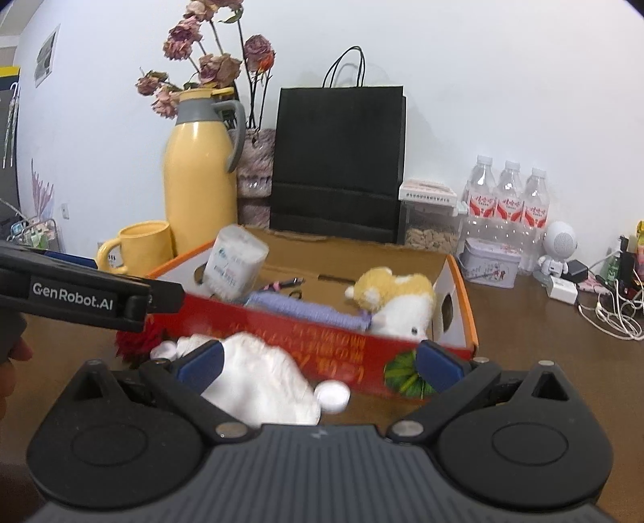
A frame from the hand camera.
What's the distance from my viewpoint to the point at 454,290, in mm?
318
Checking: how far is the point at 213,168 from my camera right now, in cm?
46.7
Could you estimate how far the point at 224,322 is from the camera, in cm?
26.4
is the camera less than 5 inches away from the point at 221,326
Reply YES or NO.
NO.
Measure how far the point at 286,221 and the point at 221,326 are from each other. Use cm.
37.5
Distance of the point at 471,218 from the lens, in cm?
53.8
